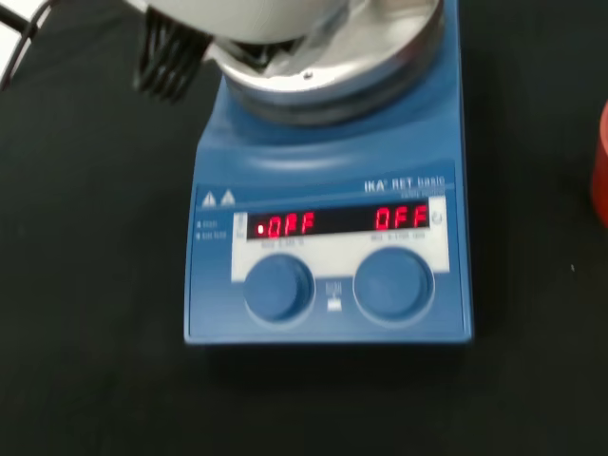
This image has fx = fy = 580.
- What's the front-to-back distance from the spot at (485, 433) to the spot at (539, 21), relative to the camera, in inches?
- 5.5 inches
- between the spot at (539, 201) and the spot at (591, 22) which is further from camera
- The spot at (591, 22)
- What's the depth of the spot at (253, 103) in this frame, in inches?
- 13.9 inches
- Give me the depth of the spot at (137, 199). Give it in inches.
- 17.3 inches
